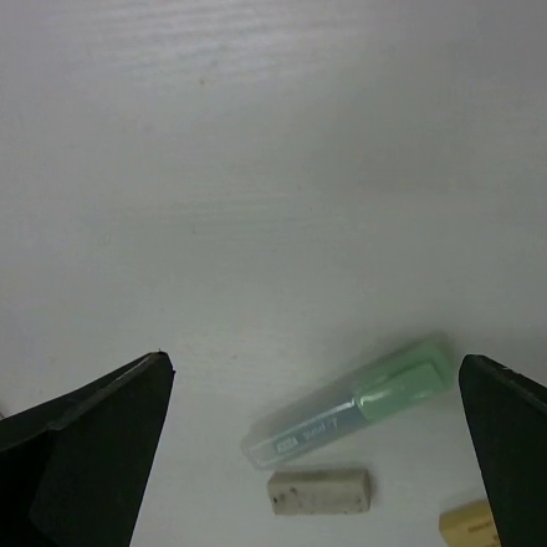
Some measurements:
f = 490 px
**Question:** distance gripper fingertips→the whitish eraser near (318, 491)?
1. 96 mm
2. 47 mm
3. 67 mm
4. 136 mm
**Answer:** 4

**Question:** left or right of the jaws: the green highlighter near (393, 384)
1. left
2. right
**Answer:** 2

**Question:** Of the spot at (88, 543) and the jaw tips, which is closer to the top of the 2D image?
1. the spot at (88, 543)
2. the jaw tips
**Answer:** 2

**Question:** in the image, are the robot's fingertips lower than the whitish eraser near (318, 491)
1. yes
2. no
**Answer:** 2

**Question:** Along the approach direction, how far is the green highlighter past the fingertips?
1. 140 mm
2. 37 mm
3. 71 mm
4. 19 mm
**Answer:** 2

